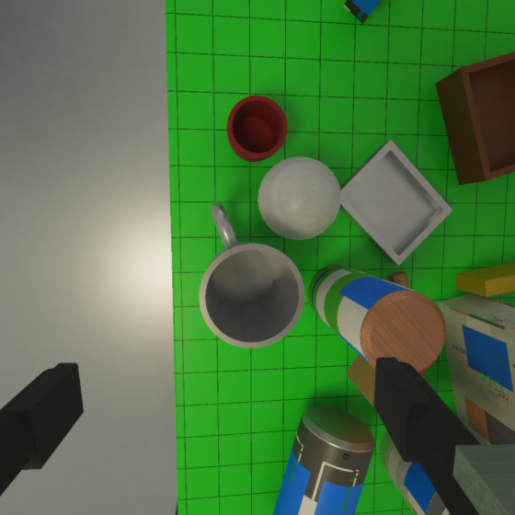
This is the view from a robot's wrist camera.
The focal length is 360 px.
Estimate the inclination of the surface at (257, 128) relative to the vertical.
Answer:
90 deg.
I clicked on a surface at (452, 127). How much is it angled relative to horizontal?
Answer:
90 deg.
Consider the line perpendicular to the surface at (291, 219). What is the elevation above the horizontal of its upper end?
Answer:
52 deg.
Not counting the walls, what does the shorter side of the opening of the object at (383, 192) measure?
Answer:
5.9 centimeters.
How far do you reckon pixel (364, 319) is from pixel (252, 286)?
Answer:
13.8 centimeters.
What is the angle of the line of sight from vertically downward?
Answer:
8 deg.
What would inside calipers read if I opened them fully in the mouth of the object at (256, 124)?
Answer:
3.9 centimeters.
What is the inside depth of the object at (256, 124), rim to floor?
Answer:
3.5 centimeters.
